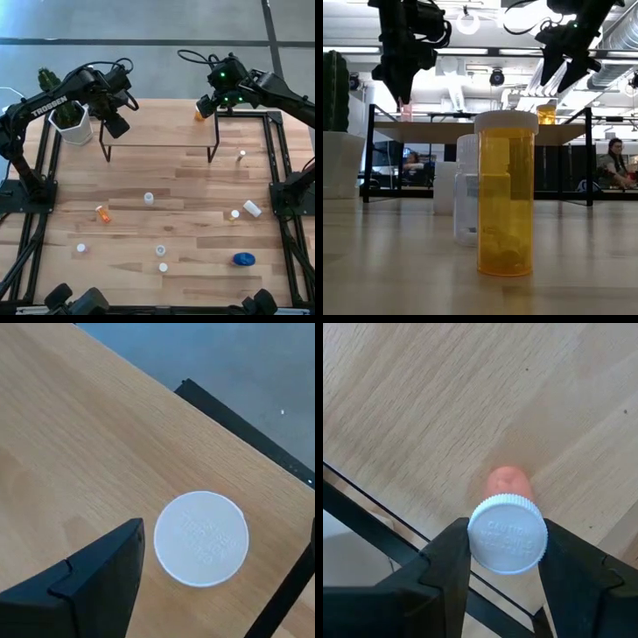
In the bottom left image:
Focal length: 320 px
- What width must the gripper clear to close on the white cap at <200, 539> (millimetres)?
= 45
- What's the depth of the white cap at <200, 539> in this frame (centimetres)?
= 14.9
